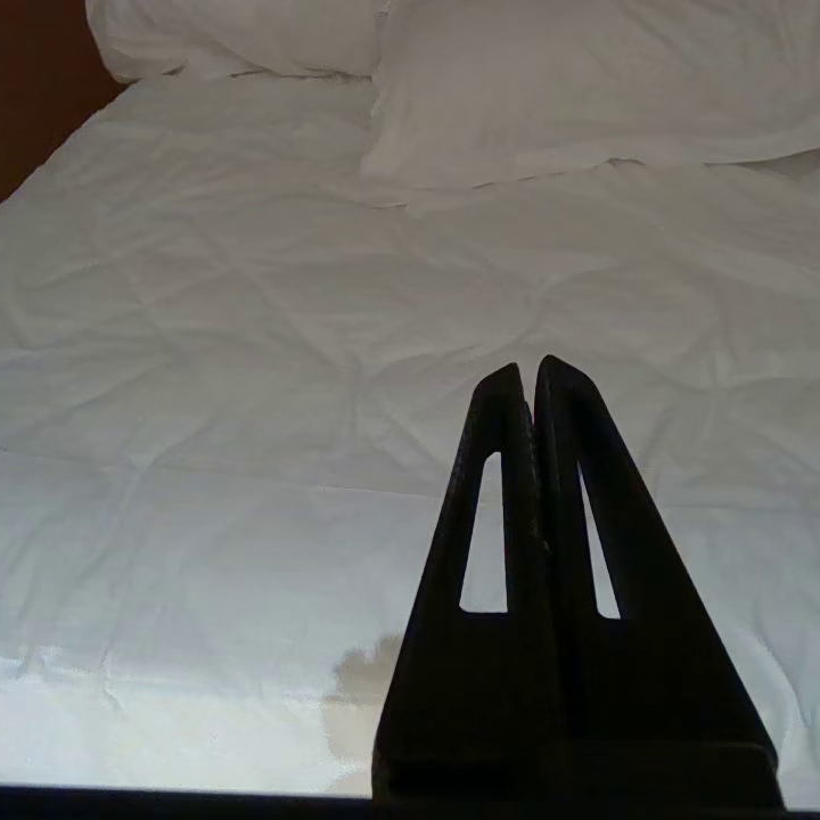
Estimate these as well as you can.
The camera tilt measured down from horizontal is 44 degrees.
